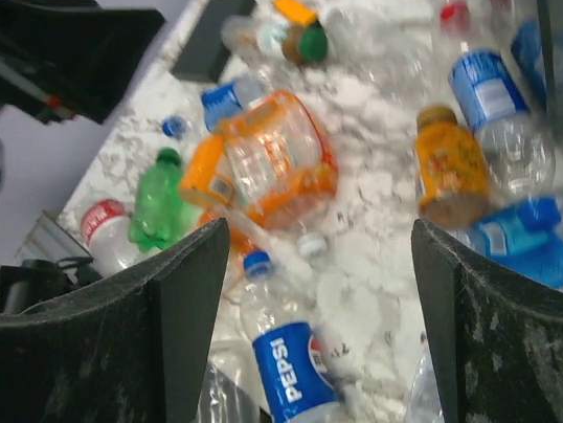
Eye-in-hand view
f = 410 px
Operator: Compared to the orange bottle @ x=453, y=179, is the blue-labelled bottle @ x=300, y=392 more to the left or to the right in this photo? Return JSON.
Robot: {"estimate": "left"}
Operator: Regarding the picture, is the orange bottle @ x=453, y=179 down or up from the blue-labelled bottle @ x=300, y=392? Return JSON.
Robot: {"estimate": "up"}
